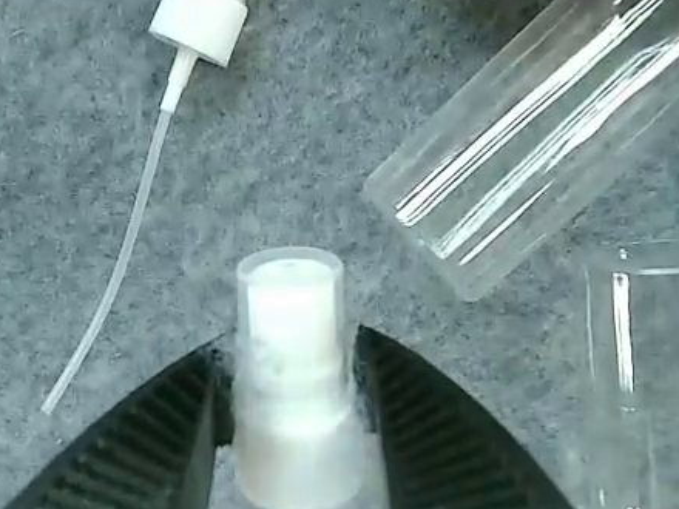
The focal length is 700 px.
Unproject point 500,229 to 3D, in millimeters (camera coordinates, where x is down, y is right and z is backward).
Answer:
(-7, 45, -200)

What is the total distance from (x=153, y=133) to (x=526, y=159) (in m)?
0.107

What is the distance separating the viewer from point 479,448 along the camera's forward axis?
100mm

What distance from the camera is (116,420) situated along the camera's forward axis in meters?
0.106

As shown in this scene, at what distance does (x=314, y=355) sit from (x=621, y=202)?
11.4 centimetres

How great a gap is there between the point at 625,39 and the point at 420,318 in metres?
0.089

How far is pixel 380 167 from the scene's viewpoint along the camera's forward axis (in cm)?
19.9

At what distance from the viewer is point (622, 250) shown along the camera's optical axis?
199 mm

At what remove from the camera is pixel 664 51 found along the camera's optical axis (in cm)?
18.0

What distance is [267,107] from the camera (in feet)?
0.652

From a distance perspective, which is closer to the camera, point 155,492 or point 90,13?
point 155,492

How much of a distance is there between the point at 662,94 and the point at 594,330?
66mm

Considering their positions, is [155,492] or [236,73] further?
[236,73]

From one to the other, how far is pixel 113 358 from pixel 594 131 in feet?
0.508

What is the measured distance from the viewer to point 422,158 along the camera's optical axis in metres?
0.198

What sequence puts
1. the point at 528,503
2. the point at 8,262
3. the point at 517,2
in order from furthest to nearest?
the point at 8,262 → the point at 517,2 → the point at 528,503

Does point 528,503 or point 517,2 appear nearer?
point 528,503

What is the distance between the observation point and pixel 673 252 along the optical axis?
0.649ft

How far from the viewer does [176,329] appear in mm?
210

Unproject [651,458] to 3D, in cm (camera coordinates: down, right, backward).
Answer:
(5.8, 8.8, -20.7)

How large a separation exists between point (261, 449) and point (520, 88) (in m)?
0.122

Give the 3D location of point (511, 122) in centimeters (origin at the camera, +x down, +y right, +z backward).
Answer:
(-3.6, 4.7, -19.5)

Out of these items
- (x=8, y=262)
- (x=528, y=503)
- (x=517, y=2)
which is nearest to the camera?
(x=528, y=503)
